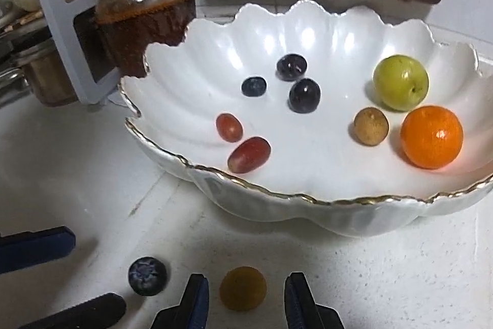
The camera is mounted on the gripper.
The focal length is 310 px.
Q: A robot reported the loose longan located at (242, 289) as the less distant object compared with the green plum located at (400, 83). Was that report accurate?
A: yes
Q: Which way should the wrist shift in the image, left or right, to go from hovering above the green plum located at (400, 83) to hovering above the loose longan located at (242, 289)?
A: left
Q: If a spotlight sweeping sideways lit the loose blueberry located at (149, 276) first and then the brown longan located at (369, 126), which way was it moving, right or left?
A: right
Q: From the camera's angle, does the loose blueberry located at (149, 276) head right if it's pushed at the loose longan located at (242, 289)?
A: yes
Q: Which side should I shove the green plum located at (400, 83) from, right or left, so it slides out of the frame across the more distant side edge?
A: right
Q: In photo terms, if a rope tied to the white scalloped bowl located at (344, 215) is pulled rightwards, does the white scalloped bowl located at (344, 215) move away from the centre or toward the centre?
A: away from the centre
